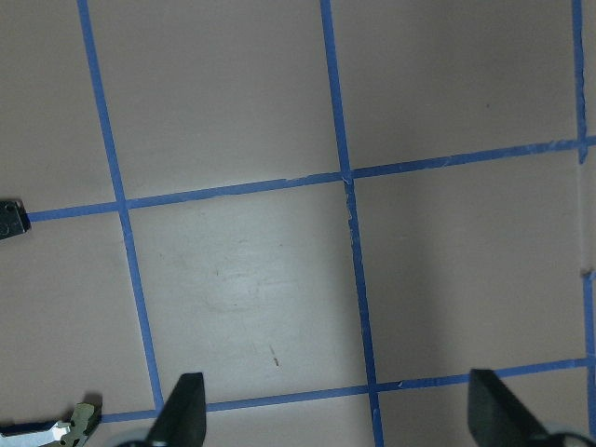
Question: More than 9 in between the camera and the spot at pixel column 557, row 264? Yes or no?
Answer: Yes.

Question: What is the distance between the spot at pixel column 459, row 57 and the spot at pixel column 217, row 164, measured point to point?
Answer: Around 10.5 in.

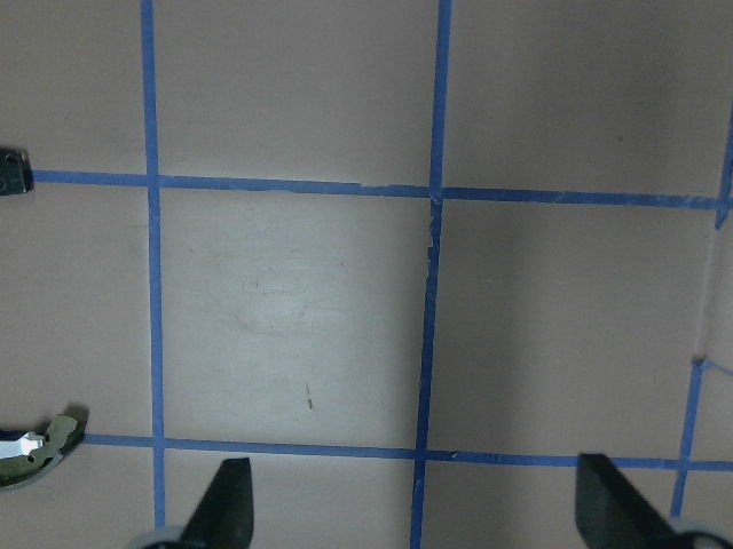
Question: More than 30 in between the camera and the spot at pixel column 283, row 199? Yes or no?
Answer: No.

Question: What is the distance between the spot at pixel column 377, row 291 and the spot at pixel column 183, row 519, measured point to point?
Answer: Around 11.4 in.

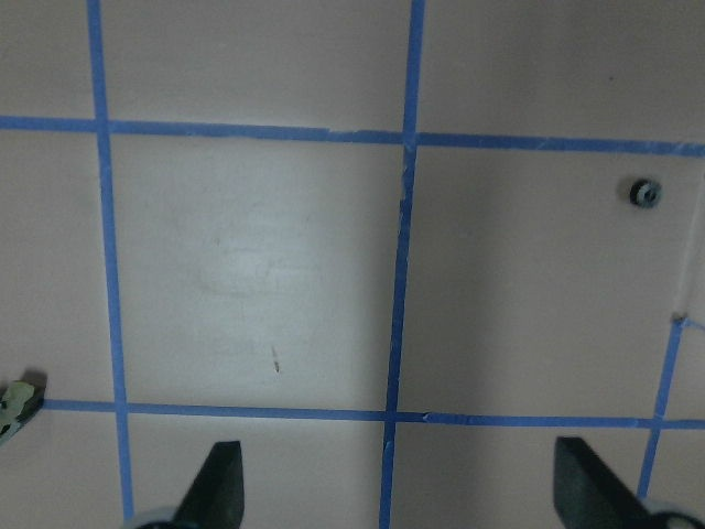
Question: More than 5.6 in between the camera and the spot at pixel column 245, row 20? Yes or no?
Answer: Yes.

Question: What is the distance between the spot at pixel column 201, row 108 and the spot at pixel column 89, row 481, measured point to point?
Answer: Around 12.1 in.

